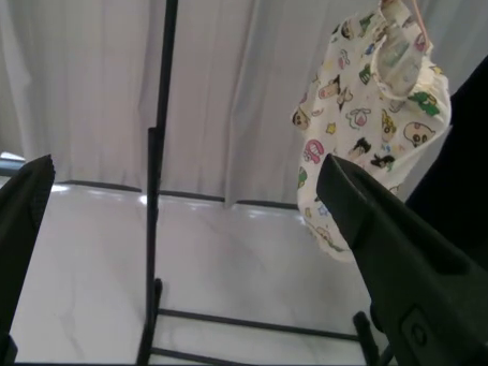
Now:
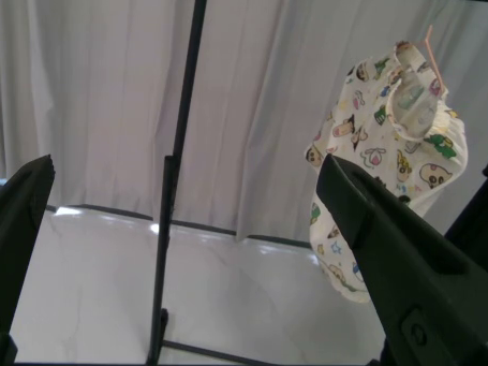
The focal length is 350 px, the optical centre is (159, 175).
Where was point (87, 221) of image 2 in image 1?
[75, 197]
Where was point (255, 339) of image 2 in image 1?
[247, 301]
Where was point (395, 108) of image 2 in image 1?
[380, 67]
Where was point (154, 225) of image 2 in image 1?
[143, 197]
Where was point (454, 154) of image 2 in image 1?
[437, 111]
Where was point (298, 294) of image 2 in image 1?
[287, 255]
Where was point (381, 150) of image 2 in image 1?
[366, 111]
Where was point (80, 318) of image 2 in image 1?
[75, 293]
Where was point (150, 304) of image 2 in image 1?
[143, 275]
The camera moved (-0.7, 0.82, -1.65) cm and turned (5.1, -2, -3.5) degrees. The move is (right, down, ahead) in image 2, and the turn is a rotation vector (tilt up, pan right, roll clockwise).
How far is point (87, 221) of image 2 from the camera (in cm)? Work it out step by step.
Match in image 1: (75, 197)
Lens distortion: small
Corrected for the turn = (75, 197) rotated by (-5.1, 2, 3.5) degrees = (85, 223)
Disparity in x = 85 - 87 = -2 px, too small to triangulate
Depth ≈ 171.6 cm
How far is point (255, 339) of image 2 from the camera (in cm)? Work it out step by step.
Match in image 1: (247, 301)
Lens distortion: small
Corrected for the turn = (247, 301) rotated by (-5.1, 2, 3.5) degrees = (255, 345)
Disparity in y = 345 - 339 = 6 px, too small to triangulate
Depth ≈ 124.8 cm
